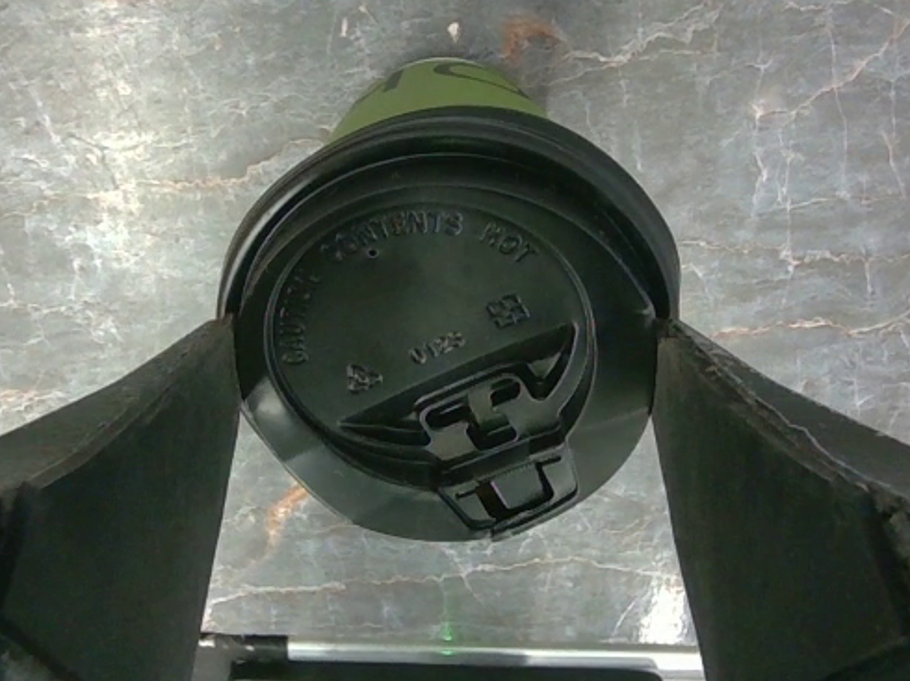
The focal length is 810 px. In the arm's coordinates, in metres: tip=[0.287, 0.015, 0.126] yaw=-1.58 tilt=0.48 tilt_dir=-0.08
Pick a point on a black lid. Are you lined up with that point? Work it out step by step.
Black lid: at (450, 271)
Going straight down, the gripper lands at: (446, 335)
Error right in the picture: about 0.000 m
Error up in the picture: about 0.015 m
Picture right, in the arm's axes = (cos(yaw), sin(yaw)) = (cos(-1.58), sin(-1.58)) = (-0.009, -1.000)
Picture up, in the arm's axes = (-sin(yaw), cos(yaw)) = (1.000, -0.009)
Move = error right * picture right + error up * picture up = 0.000 * (-0.009, -1.000) + 0.015 * (1.000, -0.009) = (0.015, 0.000) m
Goal = tip + move = (0.287, 0.015) + (0.015, 0.000) = (0.302, 0.015) m
Distance to move = sqrt(0.015^2 + 0.000^2) = 0.015 m
Lined up (within 0.02 m)? 0.015 < 0.02, so yes
